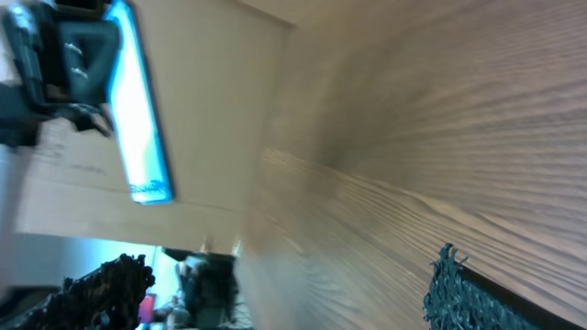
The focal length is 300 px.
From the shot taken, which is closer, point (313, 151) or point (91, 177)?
point (313, 151)

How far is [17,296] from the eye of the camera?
1.183ft

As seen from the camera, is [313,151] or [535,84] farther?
[313,151]

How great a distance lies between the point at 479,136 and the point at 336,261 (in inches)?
10.50

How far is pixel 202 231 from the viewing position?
0.936m

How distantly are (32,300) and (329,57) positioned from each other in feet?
2.008

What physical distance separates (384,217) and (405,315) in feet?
0.362

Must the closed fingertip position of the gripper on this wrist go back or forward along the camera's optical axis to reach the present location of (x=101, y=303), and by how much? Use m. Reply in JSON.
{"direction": "back", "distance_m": 0.021}

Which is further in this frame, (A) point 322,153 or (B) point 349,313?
(A) point 322,153

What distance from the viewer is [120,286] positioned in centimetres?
8.1

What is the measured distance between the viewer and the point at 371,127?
1.427ft

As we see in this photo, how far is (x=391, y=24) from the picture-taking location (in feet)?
1.453

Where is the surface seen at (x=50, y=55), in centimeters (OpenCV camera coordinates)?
(-21.0, -9.5, 25.8)

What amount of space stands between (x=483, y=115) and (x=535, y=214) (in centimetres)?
9.9

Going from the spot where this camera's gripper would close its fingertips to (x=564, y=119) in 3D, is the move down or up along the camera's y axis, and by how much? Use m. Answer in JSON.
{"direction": "up", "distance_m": 0.067}

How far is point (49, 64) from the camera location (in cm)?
26.0

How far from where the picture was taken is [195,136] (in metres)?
0.893

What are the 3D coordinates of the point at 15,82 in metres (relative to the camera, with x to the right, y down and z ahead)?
(-0.275, -0.081, 0.294)

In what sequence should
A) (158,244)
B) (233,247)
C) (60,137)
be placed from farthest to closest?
(233,247)
(158,244)
(60,137)

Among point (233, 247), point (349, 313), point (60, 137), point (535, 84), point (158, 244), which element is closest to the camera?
point (535, 84)

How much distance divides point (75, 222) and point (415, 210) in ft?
2.906

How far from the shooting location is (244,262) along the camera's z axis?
87.5 cm

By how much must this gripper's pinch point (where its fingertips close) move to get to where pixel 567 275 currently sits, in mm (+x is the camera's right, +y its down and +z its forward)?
(186, 40, 104)

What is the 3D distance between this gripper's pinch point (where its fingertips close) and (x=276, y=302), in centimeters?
58.0

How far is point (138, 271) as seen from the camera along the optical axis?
91 millimetres

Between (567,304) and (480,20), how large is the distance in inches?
10.33

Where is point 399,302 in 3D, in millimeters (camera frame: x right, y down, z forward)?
(118, 151, 323)
